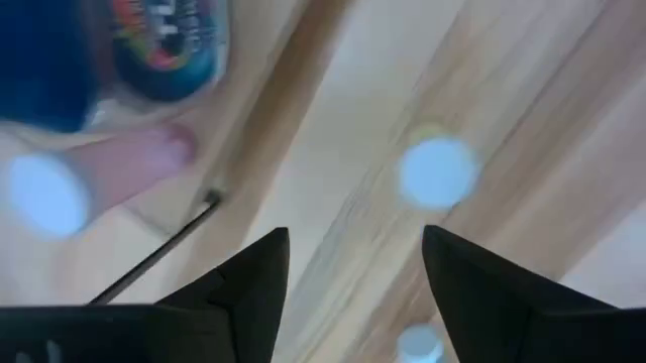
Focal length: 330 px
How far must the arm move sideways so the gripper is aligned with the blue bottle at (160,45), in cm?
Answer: Left: 5.5 cm.
